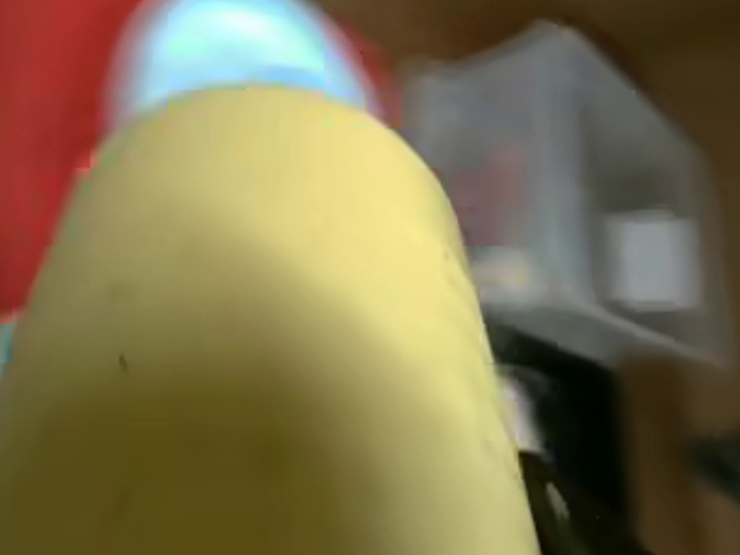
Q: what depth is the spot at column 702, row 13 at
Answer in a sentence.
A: The z-distance from the camera to the spot at column 702, row 13 is 87 centimeters.
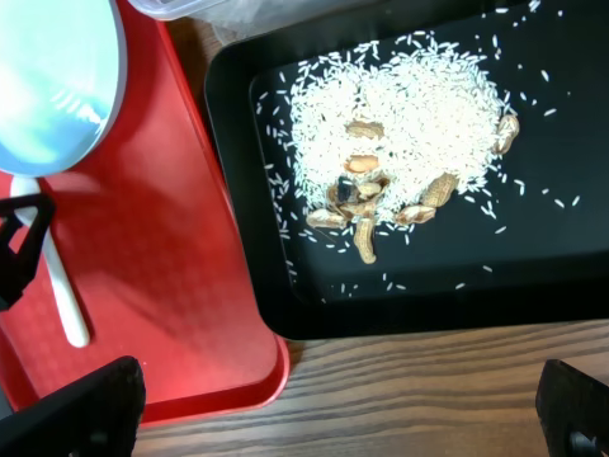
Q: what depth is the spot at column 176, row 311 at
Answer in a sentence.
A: The z-distance from the camera to the spot at column 176, row 311 is 35 centimeters.
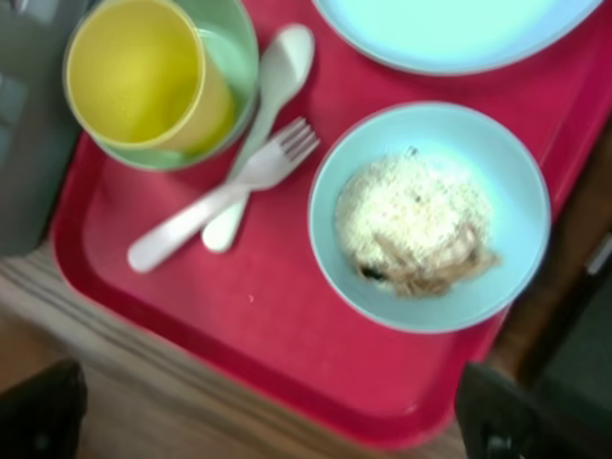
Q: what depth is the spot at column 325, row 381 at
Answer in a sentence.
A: The z-distance from the camera to the spot at column 325, row 381 is 28 centimeters.
